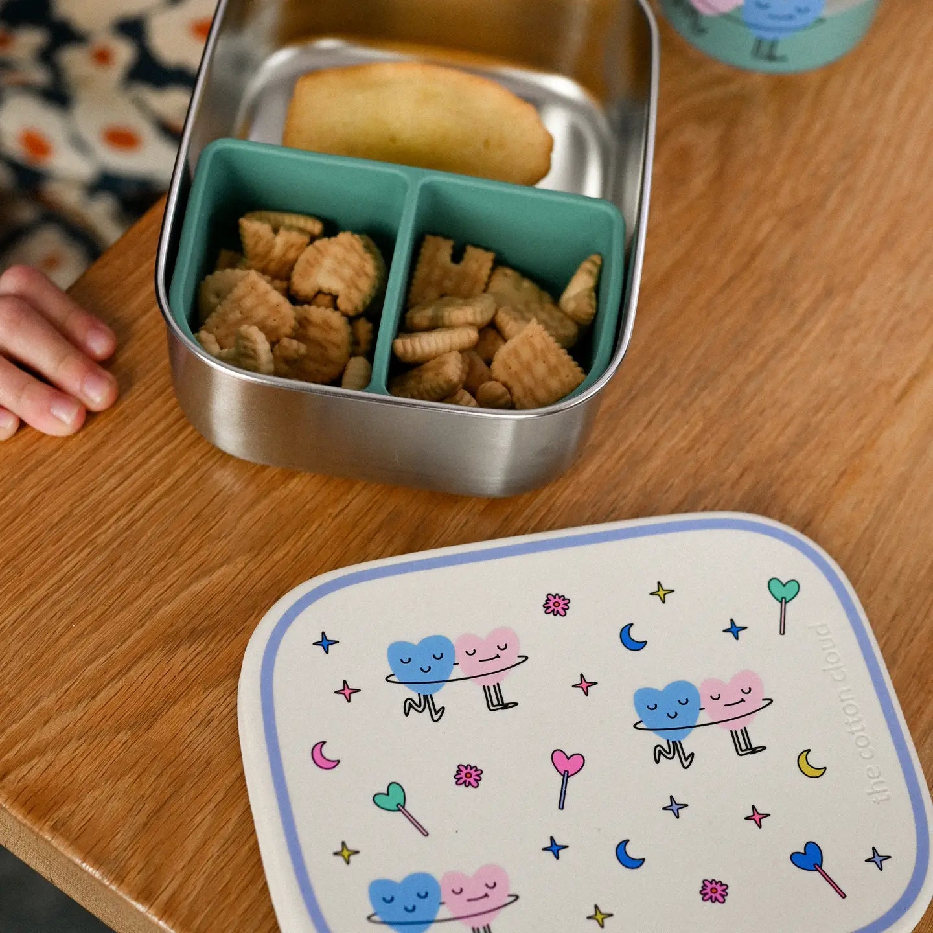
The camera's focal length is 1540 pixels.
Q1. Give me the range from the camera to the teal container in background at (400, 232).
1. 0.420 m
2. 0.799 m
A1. 1

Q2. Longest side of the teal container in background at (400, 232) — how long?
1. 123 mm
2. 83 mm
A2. 1

